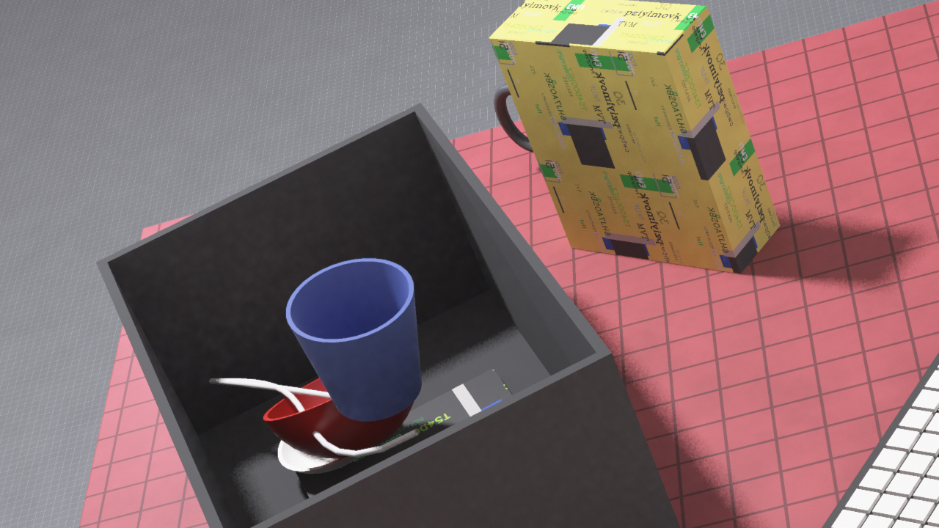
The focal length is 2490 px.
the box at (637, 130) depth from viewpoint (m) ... 1.76
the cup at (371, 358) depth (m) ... 1.58
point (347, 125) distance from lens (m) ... 3.57
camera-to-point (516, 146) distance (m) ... 2.04
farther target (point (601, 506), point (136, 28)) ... point (136, 28)
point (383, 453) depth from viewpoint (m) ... 1.75
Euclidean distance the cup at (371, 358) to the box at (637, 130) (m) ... 0.30
